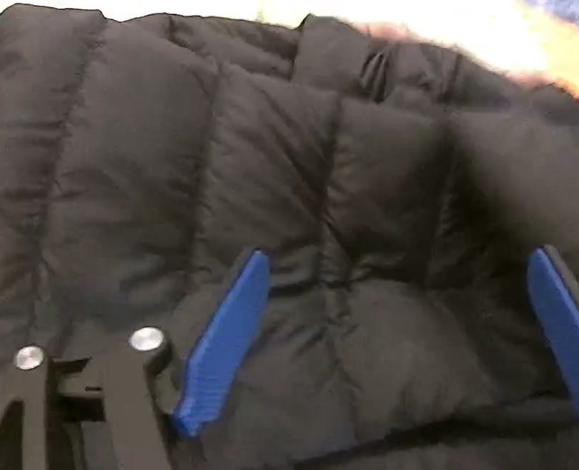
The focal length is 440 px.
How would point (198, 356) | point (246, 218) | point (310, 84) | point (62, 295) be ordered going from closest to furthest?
point (198, 356) < point (62, 295) < point (246, 218) < point (310, 84)

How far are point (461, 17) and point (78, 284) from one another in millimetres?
315

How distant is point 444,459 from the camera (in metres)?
0.16

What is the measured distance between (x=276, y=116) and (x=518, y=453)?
185 mm

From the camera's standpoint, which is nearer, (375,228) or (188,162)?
(188,162)

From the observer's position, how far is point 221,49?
0.673 ft

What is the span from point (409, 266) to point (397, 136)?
0.192 ft

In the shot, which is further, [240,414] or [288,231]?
[288,231]

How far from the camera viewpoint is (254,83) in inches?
7.06

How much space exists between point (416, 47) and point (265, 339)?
0.582 ft

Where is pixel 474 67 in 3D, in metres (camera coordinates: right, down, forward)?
(0.106, -0.097, 0.227)

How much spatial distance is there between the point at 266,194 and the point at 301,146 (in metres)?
0.03

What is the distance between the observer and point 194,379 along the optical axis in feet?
0.26

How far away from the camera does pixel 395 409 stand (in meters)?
0.17

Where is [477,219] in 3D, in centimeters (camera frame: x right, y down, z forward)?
(8.2, -0.5, 18.1)

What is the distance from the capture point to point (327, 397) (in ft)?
0.54

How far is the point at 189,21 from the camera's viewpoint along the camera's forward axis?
0.21 m

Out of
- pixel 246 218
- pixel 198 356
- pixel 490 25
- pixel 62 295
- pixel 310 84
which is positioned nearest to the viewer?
pixel 198 356

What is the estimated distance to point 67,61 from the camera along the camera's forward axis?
155 millimetres

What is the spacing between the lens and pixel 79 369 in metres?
0.08

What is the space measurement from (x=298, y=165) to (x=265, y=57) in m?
0.07

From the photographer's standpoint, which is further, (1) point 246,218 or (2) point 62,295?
(1) point 246,218

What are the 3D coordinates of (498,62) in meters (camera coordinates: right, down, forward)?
(0.155, -0.127, 0.284)
